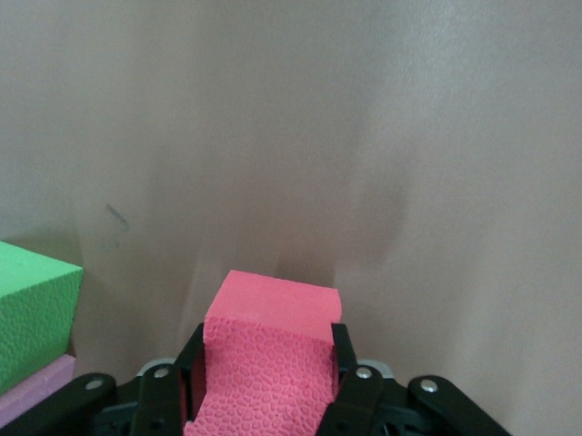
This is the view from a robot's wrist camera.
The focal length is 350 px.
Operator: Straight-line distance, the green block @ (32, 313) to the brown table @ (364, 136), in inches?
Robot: 8.0 inches
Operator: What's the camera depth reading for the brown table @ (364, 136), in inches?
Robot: 7.7 inches
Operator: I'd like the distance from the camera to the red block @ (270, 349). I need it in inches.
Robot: 5.5 inches
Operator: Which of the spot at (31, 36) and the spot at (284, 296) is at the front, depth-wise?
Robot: the spot at (284, 296)
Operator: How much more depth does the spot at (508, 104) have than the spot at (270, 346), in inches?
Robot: 1.9 inches
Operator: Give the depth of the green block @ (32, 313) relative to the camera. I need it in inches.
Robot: 7.4 inches
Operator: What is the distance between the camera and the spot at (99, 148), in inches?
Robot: 8.3 inches
